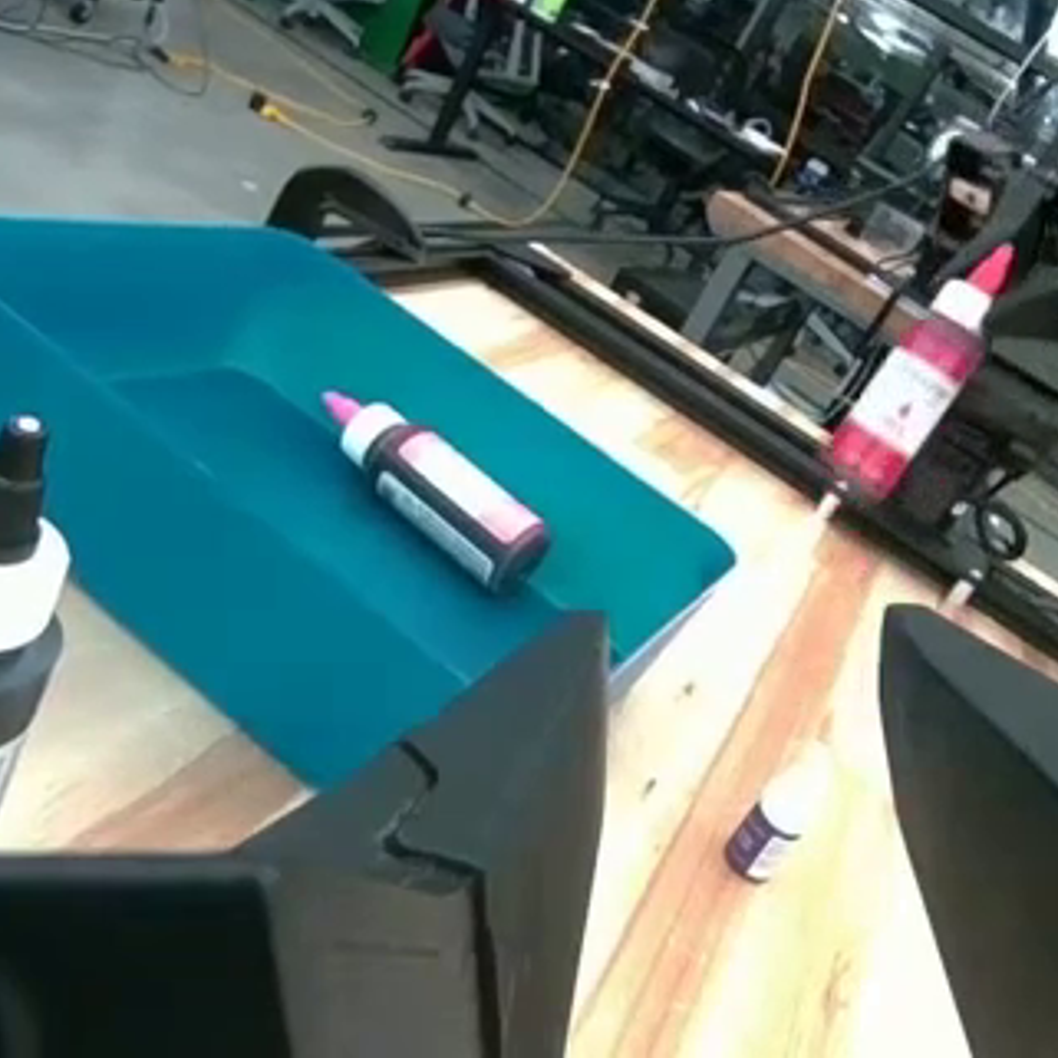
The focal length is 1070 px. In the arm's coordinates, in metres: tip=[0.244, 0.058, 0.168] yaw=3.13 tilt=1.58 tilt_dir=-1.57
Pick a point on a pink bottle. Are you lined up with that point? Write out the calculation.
Pink bottle: at (937, 354)
Going straight down, the gripper lands: below the picture
Error right in the picture: about 0.118 m
Error up in the picture: about 0.354 m
Picture right, in the arm's axes = (cos(yaw), sin(yaw)) = (cos(3.13), sin(3.13)) = (-1.000, 0.012)
Picture up, in the arm's axes = (-sin(yaw), cos(yaw)) = (-0.012, -1.000)
Move = error right * picture right + error up * picture up = 0.118 * (-1.000, 0.012) + 0.354 * (-0.012, -1.000) = (-0.122, -0.353) m
Goal = tip + move = (0.244, 0.058) + (-0.122, -0.353) = (0.122, -0.295) m
Distance to move = sqrt((-0.122)^2 + (-0.353)^2) = 0.373 m
Lined up (within 0.02 m)? 0.373 >= 0.02, so no
